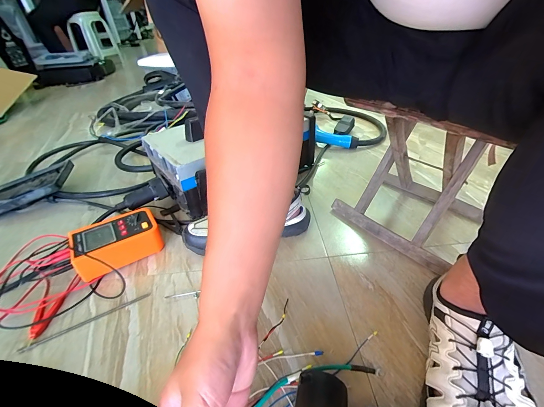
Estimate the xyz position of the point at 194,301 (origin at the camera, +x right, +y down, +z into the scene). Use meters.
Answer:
(-0.139, 0.176, 0.469)

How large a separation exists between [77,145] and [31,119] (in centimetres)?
70.5

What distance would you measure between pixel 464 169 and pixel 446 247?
0.170 metres

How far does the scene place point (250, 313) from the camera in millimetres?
244

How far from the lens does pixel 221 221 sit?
24.1cm

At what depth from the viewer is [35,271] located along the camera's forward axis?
537 mm

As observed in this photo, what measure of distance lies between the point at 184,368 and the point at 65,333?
14.04 inches

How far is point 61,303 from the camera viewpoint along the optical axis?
47.9 cm

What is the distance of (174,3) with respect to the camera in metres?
0.315

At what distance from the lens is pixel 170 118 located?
1133 mm

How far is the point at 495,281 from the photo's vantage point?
9.59 inches

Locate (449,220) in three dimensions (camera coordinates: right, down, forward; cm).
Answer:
(41.8, 4.1, 61.7)

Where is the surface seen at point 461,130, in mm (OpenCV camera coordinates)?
(270, -105, 372)

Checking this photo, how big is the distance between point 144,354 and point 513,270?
477 mm

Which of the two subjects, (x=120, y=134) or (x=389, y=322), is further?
(x=120, y=134)

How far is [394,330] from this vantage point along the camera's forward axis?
0.410m

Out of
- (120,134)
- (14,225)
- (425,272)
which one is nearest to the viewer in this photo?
(425,272)

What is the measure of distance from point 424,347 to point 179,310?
1.289 feet

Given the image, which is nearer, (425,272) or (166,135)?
(425,272)

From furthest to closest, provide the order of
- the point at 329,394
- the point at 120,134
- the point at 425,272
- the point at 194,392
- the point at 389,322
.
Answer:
the point at 120,134
the point at 425,272
the point at 389,322
the point at 329,394
the point at 194,392

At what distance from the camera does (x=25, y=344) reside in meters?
0.422

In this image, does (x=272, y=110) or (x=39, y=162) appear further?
(x=39, y=162)

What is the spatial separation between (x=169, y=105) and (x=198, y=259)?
101.6 centimetres
